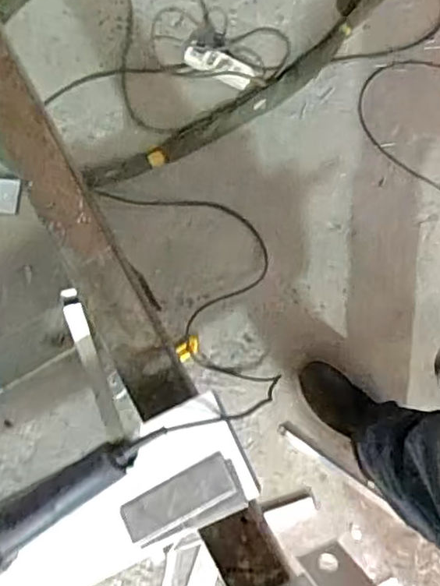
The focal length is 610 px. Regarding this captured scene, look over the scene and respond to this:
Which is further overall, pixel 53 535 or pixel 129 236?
pixel 129 236

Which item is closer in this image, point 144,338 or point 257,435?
point 144,338

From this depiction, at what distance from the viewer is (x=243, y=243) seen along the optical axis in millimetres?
1396

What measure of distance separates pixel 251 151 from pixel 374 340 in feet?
1.737

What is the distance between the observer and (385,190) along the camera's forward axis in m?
1.386

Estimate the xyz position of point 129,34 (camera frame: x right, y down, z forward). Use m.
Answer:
(-0.226, -0.659, 1.518)

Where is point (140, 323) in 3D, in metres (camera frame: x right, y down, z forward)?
(-0.117, 0.041, 0.938)

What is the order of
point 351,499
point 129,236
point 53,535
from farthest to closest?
point 129,236 → point 351,499 → point 53,535

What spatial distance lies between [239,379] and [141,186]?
0.498 m

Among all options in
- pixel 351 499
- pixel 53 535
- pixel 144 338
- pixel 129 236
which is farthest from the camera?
pixel 129 236

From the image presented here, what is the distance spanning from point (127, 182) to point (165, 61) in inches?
13.38

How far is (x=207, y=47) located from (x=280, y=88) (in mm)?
208

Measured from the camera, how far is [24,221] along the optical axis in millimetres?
1439

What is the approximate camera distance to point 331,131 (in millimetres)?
1431

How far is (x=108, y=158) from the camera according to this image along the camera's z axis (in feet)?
4.748

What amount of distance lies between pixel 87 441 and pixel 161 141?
69.2 centimetres

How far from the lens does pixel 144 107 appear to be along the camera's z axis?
1.534 meters

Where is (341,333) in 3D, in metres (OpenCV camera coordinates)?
(0.270, 0.083, 1.321)

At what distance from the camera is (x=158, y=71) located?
1.499 m

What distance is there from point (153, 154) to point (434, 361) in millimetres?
788

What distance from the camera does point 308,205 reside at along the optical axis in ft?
4.572

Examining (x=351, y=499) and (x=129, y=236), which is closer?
(x=351, y=499)

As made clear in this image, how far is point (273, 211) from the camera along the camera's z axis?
1393 millimetres
